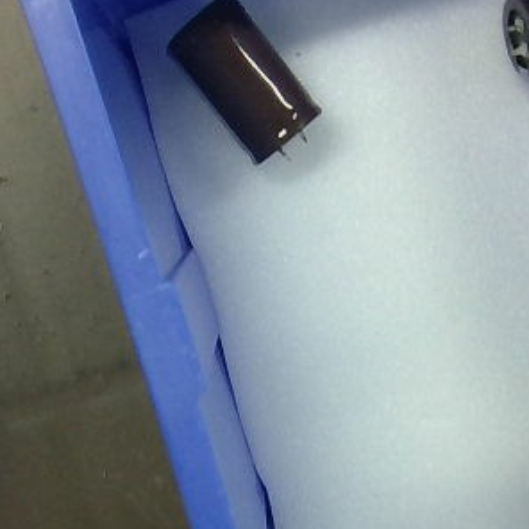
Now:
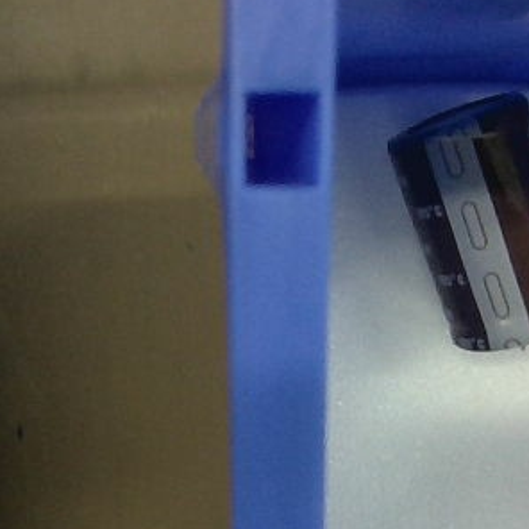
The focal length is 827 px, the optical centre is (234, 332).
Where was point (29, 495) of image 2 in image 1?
out of view
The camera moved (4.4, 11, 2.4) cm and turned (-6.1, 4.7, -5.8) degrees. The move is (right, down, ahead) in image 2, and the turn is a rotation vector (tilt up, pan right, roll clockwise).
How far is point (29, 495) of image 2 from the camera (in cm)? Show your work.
Match in image 1: out of view, so can't triangulate
Depth by eye ≈ 33.8 cm
